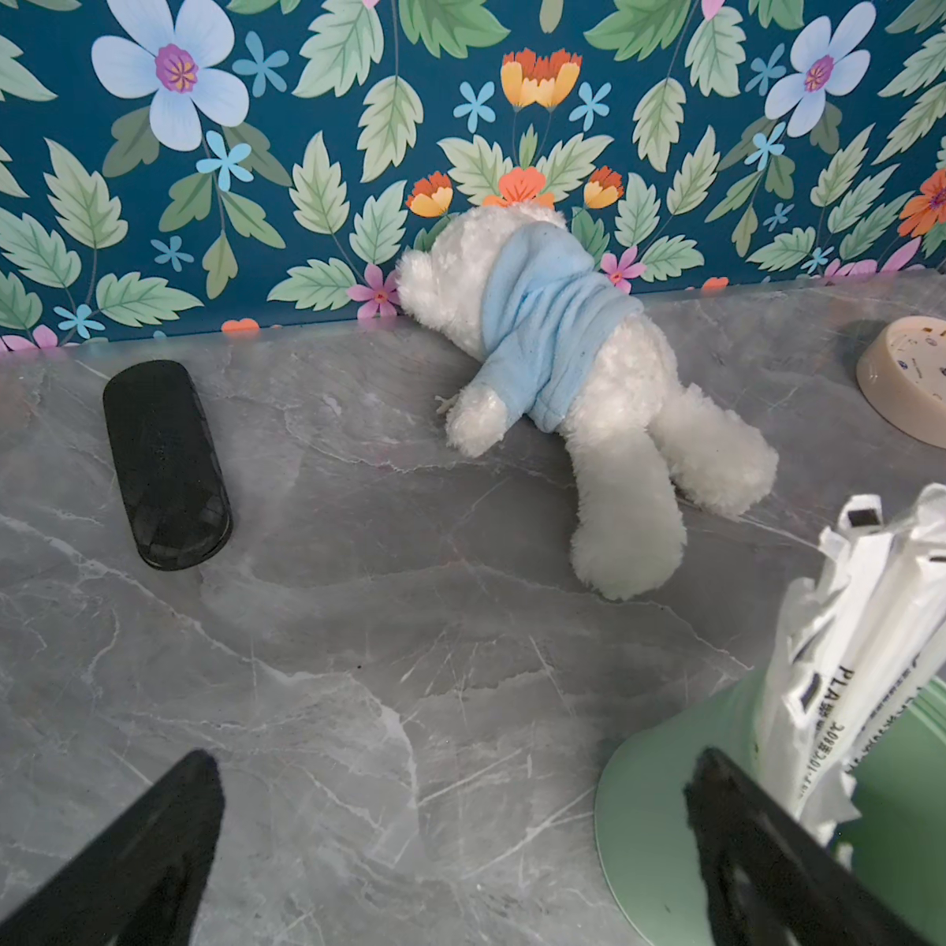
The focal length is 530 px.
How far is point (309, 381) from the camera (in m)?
0.443
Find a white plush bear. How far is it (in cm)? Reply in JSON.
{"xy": [702, 448], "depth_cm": 38.6}
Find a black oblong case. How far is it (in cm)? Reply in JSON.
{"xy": [166, 464], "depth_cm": 35.1}
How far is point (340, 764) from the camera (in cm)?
29.7
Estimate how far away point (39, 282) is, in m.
0.407
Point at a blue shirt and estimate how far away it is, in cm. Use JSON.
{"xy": [555, 307], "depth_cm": 36.2}
